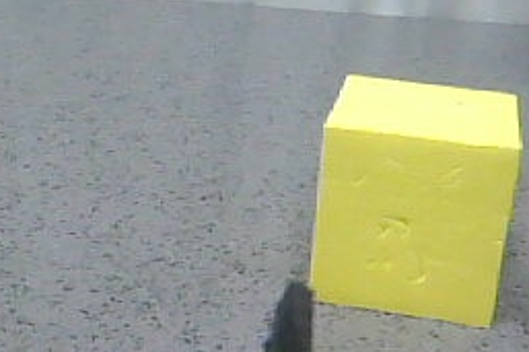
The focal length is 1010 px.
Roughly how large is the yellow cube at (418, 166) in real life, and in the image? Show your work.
Physical size ~ 8.0 cm
Endpoints: (401, 311), (429, 85)
Size in the image = sqrt((429 - 401)**2 + (311 - 85)**2) = 228 px
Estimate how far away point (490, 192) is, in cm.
30.6
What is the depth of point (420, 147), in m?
0.305
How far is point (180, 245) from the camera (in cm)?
36.5
